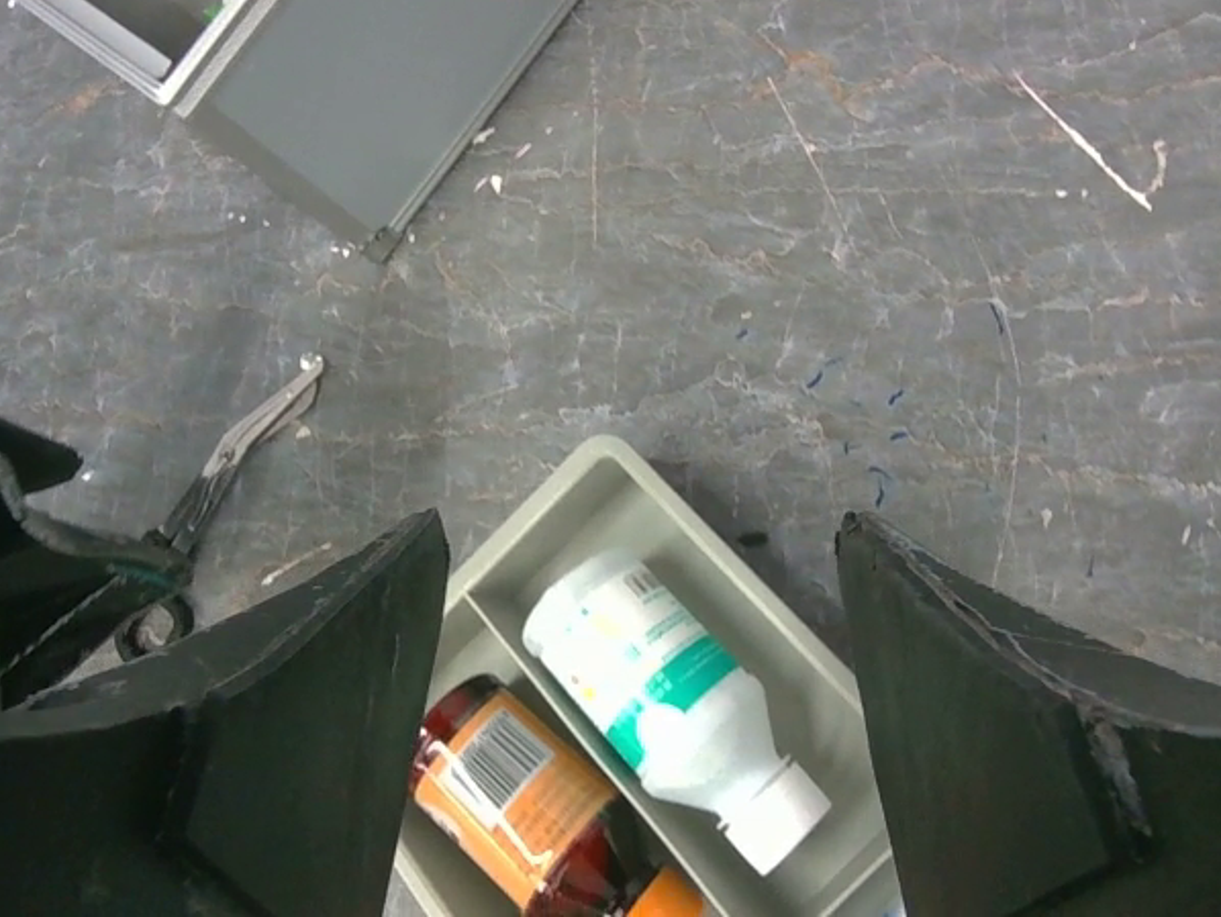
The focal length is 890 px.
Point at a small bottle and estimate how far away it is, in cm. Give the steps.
Location: (650, 677)
Opposite edges: (555, 585), (803, 839)
Span in pixels = √((803 − 555)² + (839 − 585)²) = 355 px
True span ≈ 9.9 cm
Distance from the camera = focal length × true span / span in pixels = 890 × 9.9 / 355 = 24.8 cm
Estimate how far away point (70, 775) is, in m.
0.053
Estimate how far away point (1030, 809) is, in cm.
7.5
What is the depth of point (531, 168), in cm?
36.0
